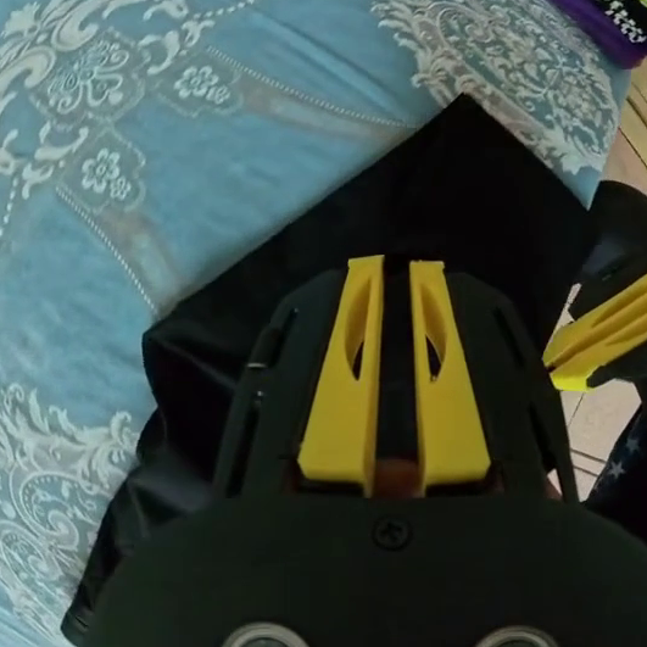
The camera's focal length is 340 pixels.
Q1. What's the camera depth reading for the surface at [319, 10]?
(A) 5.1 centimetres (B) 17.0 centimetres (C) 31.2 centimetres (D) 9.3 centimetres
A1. (C)

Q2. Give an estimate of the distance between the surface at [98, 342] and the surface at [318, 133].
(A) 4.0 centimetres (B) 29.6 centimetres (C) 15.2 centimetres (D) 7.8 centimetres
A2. (B)

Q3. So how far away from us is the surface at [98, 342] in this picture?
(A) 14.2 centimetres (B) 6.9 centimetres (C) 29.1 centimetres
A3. (C)

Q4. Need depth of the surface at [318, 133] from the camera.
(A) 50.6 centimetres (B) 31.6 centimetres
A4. (B)

